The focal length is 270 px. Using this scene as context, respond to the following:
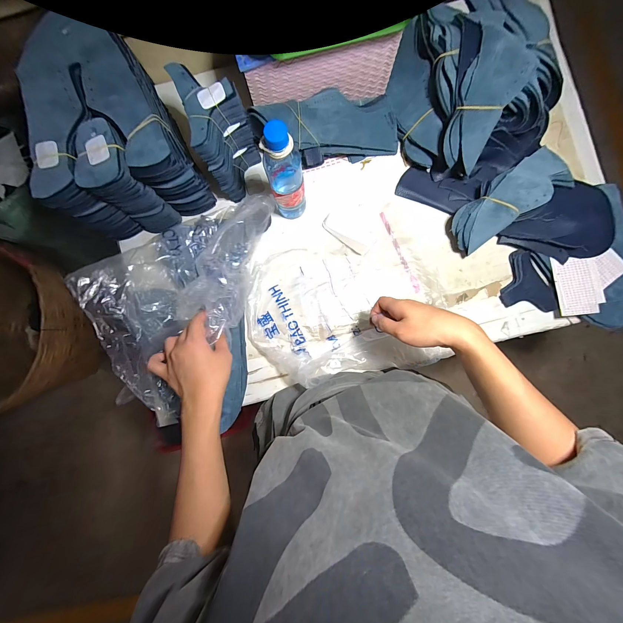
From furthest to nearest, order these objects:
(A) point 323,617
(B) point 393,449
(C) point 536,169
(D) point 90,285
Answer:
(C) point 536,169
(D) point 90,285
(B) point 393,449
(A) point 323,617

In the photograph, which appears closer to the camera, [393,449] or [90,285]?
[393,449]

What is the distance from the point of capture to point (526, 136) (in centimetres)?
53.2

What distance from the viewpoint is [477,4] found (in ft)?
1.87

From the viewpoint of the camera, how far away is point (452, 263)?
54.8 cm

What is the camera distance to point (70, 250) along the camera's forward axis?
842 millimetres

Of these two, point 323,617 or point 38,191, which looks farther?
point 38,191

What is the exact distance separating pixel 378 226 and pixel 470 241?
173 millimetres

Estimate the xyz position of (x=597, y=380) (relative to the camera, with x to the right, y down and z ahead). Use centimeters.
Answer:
(135.0, 32.4, 127.3)

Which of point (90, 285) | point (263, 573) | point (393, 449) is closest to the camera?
point (263, 573)

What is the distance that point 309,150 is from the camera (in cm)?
52.5

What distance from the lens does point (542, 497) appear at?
194 millimetres

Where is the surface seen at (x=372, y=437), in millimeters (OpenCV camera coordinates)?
(64, 132, 284)

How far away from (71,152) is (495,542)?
0.68 metres

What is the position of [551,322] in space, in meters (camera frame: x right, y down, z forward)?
(0.484, 0.022, 0.543)

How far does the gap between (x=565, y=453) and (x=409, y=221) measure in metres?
0.43

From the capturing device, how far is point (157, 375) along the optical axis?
0.40m

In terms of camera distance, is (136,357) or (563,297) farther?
(563,297)

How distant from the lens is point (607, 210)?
1.697 ft

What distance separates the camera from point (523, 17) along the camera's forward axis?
545 mm

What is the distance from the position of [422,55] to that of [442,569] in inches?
29.44

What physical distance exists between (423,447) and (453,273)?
1.273 ft

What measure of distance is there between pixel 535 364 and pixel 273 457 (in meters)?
1.51
